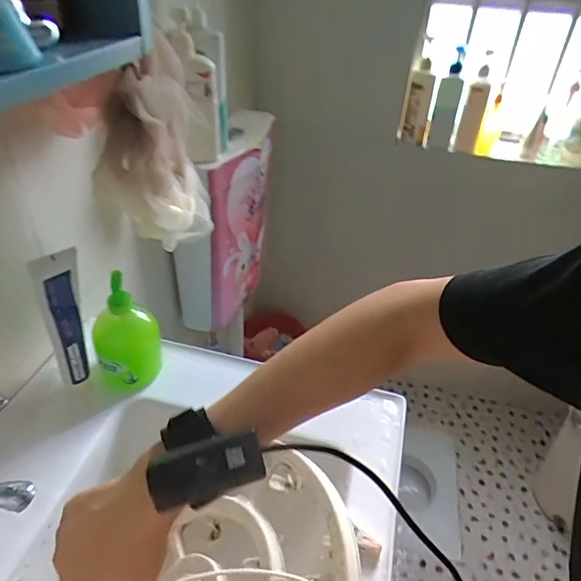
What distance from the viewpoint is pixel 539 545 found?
4.192ft

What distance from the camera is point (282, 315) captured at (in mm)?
1660

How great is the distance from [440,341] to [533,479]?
132.9cm

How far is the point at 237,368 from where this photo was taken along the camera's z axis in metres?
0.670

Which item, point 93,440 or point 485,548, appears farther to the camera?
point 485,548

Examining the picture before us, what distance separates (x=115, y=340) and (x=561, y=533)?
1.343 meters

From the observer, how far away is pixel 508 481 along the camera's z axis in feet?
4.654

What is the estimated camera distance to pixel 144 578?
324 millimetres

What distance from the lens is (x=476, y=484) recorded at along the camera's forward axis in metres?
1.414

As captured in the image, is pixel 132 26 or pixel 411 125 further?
pixel 411 125

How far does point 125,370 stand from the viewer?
1.975ft

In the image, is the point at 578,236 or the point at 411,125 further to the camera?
the point at 578,236

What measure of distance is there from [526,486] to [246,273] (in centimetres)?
107.2

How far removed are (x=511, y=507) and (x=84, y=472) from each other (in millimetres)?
1272

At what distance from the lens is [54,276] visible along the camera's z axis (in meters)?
0.501

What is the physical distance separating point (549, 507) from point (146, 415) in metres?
1.268

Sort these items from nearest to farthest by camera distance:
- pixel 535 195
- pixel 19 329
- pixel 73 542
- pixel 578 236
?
1. pixel 73 542
2. pixel 19 329
3. pixel 535 195
4. pixel 578 236

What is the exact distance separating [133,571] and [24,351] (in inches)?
12.79

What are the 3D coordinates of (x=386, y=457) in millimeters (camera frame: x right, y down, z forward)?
(117, 203, 572)

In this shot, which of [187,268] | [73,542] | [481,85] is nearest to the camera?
[73,542]

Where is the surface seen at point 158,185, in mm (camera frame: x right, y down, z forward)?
(-146, -116, 523)

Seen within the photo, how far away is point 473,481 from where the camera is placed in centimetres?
142.3

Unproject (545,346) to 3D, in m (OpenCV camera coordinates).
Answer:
(0.161, 0.035, 0.299)
